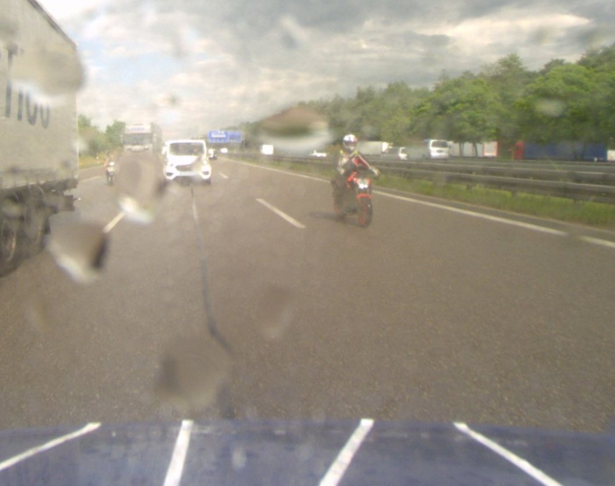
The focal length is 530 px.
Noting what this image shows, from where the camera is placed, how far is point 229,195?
1792cm

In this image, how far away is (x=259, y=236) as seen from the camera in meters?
9.96

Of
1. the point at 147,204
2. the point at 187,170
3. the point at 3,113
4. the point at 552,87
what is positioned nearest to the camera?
the point at 3,113

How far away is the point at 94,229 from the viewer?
10.7 metres

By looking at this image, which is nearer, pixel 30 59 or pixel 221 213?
pixel 30 59

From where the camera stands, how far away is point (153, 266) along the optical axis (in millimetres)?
7485

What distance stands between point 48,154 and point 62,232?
115 inches

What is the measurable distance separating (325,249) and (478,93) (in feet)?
235

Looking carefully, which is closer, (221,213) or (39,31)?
(39,31)

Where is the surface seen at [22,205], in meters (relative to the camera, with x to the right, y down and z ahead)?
(-4.05, -0.47, 6.89)

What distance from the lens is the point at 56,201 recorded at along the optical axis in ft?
28.5

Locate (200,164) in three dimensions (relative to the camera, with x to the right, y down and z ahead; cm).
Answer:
(-474, -338, 2256)

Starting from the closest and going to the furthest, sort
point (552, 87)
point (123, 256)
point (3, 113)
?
point (3, 113)
point (123, 256)
point (552, 87)

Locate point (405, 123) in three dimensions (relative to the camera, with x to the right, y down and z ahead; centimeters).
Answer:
(1339, -1760, 8075)

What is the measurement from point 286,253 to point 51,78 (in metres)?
4.81

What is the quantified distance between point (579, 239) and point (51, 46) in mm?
9845

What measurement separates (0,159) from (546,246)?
26.4ft

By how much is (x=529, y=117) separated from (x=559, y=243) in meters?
55.2

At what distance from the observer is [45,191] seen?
7.61 meters

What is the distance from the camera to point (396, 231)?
10.6 m

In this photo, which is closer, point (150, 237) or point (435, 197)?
point (150, 237)

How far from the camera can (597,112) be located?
54.8m

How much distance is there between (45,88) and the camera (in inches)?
292
